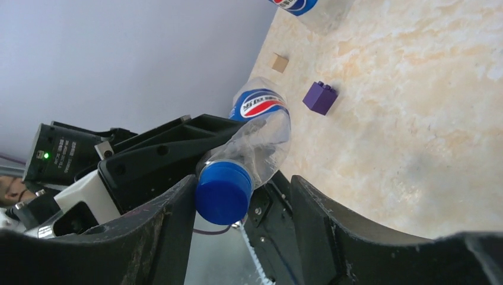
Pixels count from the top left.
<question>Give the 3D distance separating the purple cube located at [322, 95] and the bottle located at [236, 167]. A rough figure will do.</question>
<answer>12 inches.</answer>
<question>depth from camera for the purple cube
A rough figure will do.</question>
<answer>16 inches.</answer>
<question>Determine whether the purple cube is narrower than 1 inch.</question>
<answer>No.</answer>
